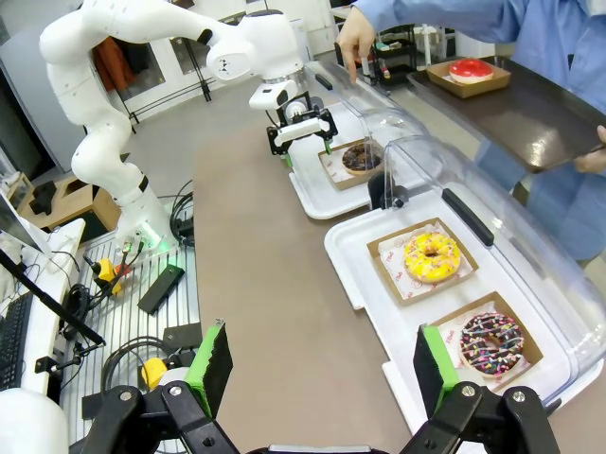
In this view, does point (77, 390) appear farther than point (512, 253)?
Yes

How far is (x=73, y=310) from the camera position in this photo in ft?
2.715

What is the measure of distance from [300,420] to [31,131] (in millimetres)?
4955

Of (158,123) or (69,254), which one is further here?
(158,123)

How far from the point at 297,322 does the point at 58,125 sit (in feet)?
13.559

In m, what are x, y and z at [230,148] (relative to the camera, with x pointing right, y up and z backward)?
(-0.218, 0.256, -0.986)

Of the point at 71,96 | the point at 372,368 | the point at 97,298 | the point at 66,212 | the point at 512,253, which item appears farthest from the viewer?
the point at 66,212

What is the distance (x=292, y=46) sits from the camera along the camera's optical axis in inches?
22.28

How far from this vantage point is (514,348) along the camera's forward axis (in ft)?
1.237

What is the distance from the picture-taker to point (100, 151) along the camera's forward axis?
2.347 feet

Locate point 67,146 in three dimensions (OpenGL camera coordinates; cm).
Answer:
(-284.1, 105.6, -335.2)

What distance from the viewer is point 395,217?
0.612 m

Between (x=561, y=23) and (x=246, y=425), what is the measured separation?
0.779m

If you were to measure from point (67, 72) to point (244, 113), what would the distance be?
106.53 inches

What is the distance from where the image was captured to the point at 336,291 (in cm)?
56.1

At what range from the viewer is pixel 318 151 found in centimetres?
84.9

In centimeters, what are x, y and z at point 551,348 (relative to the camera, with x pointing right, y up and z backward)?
(35.4, -16.4, -37.9)

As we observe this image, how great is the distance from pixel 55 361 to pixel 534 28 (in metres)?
1.251

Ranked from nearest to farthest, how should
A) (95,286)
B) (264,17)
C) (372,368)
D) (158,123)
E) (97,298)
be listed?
(372,368)
(264,17)
(97,298)
(95,286)
(158,123)

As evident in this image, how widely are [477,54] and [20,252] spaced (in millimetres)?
3701

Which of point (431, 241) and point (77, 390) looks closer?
point (431, 241)

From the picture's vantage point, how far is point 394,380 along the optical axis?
1.352ft

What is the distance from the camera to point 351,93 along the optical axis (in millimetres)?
642
